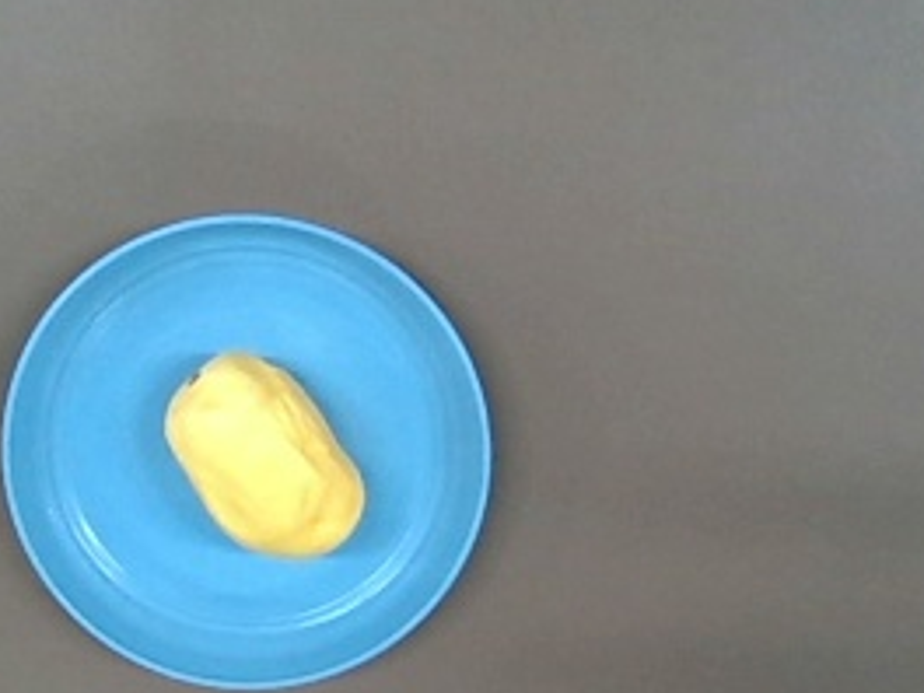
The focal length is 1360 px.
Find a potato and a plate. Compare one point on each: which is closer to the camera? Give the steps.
Potato: pixel (264, 460), depth ≈ 52.3 cm
Plate: pixel (124, 540), depth ≈ 57.6 cm
Compare the depths: 52.3 < 57.6
Answer: potato
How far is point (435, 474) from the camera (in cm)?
56.4
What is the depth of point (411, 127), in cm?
54.5
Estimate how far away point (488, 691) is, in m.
0.60
